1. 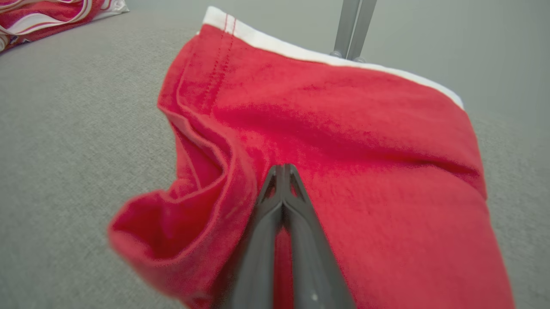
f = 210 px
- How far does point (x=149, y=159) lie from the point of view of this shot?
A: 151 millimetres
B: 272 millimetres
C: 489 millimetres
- A
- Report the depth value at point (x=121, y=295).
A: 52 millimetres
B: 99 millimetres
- B
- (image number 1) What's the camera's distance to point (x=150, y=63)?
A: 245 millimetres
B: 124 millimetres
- A
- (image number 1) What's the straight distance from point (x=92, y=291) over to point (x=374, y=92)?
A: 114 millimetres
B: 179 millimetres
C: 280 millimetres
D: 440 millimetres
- B
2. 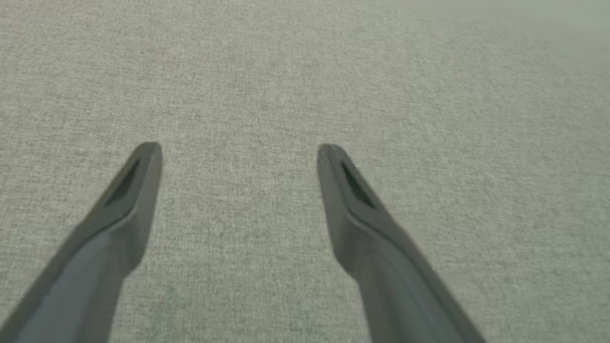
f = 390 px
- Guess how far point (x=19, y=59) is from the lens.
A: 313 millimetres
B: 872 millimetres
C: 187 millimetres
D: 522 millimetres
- C
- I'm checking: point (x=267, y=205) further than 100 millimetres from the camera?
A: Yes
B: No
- A
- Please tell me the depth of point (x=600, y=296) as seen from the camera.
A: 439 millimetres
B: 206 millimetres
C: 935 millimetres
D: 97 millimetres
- B
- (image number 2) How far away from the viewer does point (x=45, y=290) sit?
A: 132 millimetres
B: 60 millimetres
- B
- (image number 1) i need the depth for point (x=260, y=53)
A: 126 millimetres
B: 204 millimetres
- A
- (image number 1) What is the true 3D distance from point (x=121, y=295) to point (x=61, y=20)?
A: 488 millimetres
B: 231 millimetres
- A
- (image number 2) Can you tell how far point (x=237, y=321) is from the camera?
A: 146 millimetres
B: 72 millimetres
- A
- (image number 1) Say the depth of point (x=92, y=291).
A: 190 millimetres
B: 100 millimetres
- B
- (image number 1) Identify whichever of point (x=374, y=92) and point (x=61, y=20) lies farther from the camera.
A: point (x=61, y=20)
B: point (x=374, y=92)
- A
